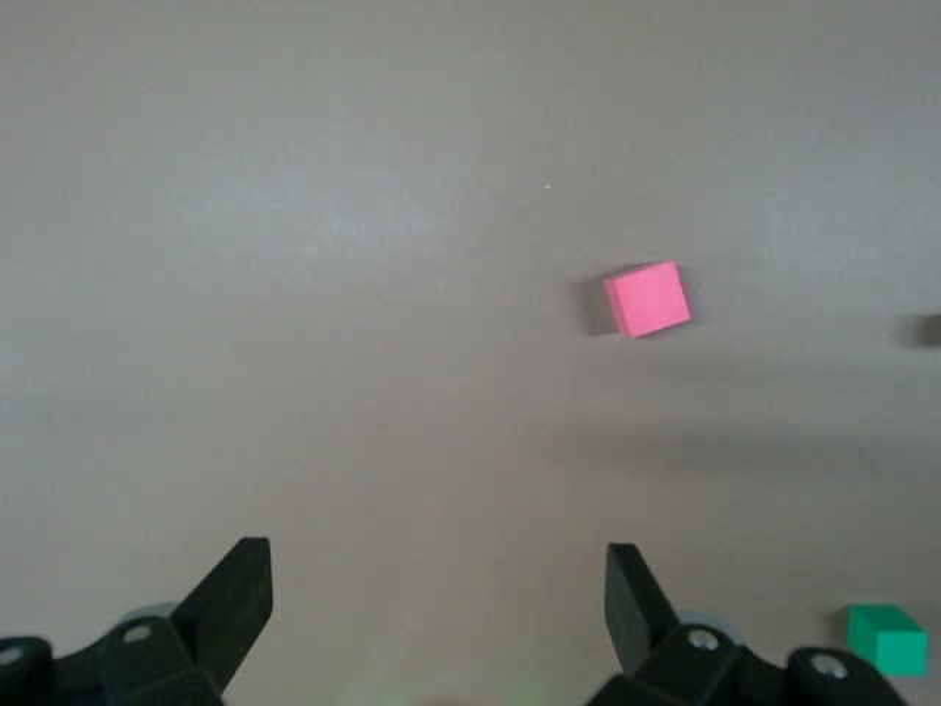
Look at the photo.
the pink foam cube near (649, 300) width across: 66mm
camera-to-pink foam cube near (649, 300) distance: 547mm
